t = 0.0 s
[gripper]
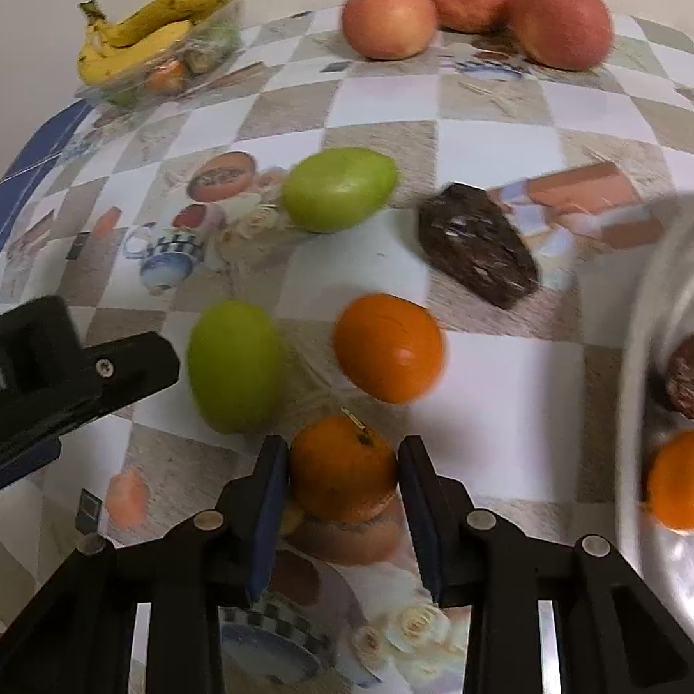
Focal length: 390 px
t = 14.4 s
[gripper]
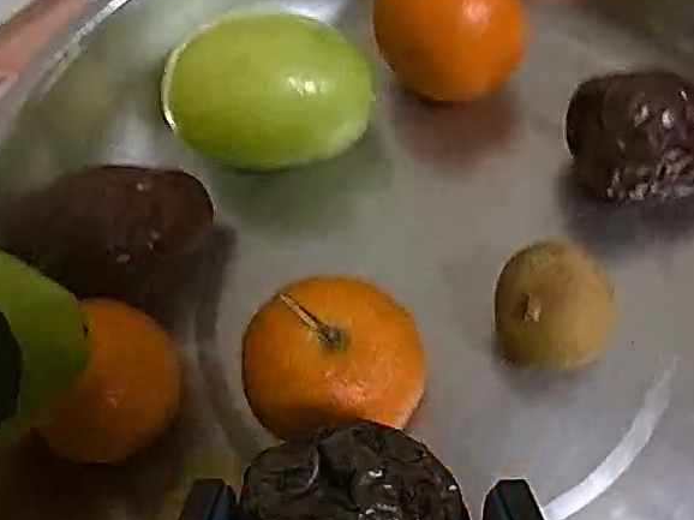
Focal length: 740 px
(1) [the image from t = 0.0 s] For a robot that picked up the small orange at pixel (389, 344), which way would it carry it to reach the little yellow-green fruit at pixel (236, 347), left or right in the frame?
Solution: left
